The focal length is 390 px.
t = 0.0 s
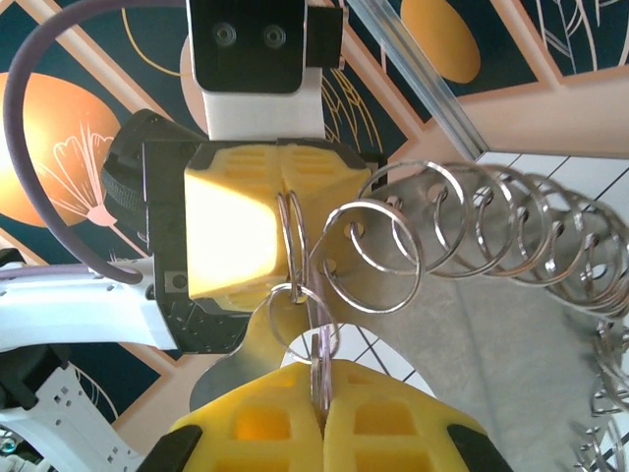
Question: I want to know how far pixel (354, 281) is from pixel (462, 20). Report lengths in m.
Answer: 0.604 m

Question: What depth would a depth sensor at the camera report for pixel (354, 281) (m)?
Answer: 0.104 m

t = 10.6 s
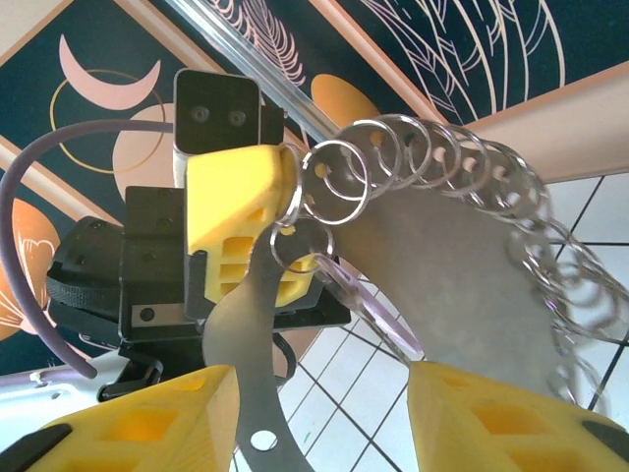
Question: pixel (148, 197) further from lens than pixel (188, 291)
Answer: Yep

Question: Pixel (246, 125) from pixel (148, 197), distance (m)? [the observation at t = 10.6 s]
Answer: 0.061 m

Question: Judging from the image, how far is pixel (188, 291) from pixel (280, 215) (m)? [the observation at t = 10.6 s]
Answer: 0.044 m

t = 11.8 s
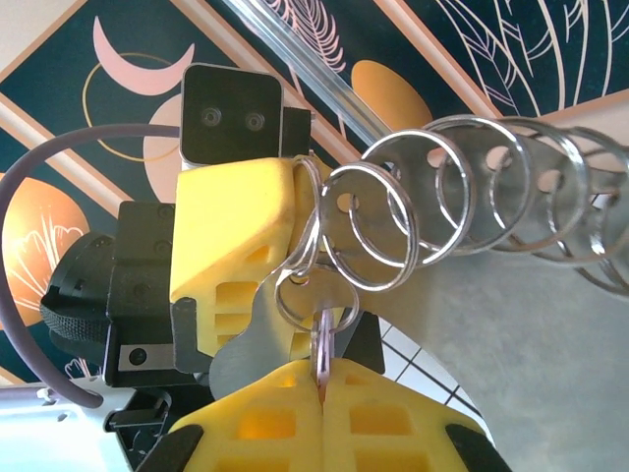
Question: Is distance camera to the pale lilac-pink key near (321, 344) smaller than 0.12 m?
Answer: Yep

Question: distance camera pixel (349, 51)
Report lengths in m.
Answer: 0.635 m

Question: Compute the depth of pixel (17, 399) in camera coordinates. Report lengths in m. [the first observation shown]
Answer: 0.348 m

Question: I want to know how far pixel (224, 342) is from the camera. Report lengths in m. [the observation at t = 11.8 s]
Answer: 0.104 m

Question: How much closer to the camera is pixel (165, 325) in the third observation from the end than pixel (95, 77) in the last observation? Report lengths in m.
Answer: 0.387 m

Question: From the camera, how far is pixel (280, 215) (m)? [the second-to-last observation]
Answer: 0.116 m

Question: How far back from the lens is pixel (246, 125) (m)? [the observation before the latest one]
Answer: 0.198 m

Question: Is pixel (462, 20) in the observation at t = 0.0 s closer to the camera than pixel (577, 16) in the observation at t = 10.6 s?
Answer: Nope

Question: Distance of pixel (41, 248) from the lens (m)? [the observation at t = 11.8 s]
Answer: 0.646 m

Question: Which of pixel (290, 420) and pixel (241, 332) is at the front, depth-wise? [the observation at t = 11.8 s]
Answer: Pixel (290, 420)

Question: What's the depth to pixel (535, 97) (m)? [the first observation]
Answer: 0.562 m

